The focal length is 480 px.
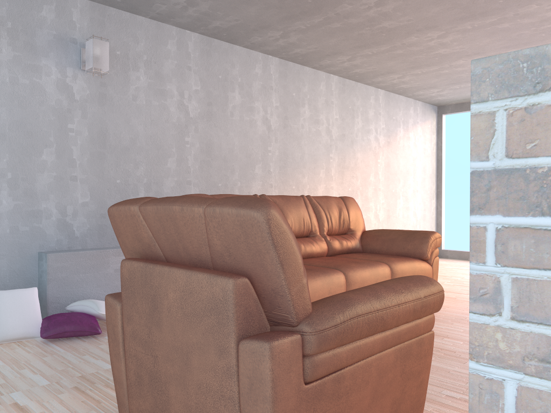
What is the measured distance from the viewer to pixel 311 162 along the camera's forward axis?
559 centimetres

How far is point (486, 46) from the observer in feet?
15.7

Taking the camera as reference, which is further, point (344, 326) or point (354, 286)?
point (354, 286)

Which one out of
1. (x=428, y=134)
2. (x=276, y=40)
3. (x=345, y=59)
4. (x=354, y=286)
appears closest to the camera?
(x=354, y=286)

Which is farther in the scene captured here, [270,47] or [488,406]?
[270,47]

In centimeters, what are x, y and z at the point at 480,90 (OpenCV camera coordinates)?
(22, -12, 51)

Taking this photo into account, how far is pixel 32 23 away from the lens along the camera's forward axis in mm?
3425

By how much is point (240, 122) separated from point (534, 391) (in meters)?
4.51

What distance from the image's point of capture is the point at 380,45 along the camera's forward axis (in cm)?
476

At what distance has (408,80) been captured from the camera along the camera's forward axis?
6.15 metres

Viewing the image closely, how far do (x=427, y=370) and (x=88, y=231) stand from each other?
2834 mm

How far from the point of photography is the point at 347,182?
6.09 metres

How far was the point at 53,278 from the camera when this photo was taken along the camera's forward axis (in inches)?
133

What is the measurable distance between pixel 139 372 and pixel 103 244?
2.38 m

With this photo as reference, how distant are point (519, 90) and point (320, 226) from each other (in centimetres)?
364

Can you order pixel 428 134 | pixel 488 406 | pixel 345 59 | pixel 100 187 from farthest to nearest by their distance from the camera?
pixel 428 134 > pixel 345 59 > pixel 100 187 > pixel 488 406

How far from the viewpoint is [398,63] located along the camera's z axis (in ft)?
17.7

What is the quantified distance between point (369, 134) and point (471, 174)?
6.07 meters

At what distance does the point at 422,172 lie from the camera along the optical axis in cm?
746

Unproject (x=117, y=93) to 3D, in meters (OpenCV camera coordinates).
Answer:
(-1.29, -0.92, 3.89)

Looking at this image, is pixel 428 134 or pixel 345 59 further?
pixel 428 134

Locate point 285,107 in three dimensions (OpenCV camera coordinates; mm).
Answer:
(110, -1091, 5274)

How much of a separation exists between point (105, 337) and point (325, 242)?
185cm
